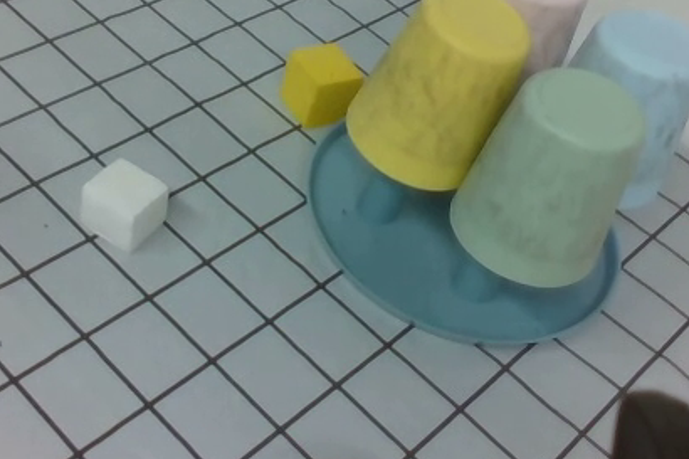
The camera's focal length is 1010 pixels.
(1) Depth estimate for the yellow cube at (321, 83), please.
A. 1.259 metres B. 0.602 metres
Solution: B
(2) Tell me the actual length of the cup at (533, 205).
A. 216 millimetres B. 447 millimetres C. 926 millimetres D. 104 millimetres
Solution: D
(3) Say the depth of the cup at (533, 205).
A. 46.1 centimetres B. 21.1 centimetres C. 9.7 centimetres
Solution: A
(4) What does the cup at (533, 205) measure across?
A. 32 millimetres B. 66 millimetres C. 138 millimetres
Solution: B
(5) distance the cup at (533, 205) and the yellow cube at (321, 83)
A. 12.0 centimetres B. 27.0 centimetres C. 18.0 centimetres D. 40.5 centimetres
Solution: C
